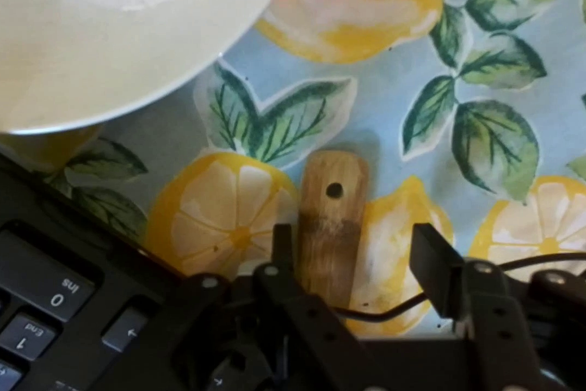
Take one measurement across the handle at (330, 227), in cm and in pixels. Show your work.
Physical size: about 2.6 cm
Opposite edges: (299, 223), (360, 231)
Size in the image = sqrt((360 - 299)^2 + (231 - 223)^2) = 62 px
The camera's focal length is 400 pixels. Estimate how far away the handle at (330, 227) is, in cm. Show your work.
Depth = focal length * physical size / size in the image = 400 * 2.6 / 62 = 16.8 cm
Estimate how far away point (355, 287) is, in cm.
18.6
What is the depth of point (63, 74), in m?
0.128
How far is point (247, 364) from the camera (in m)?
0.148
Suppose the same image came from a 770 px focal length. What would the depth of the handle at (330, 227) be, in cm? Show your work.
Depth = focal length * physical size / size in the image = 770 * 2.6 / 62 = 32.3 cm
